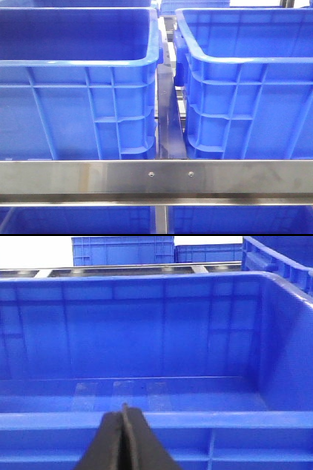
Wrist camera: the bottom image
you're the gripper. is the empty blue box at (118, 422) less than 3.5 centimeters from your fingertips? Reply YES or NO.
YES
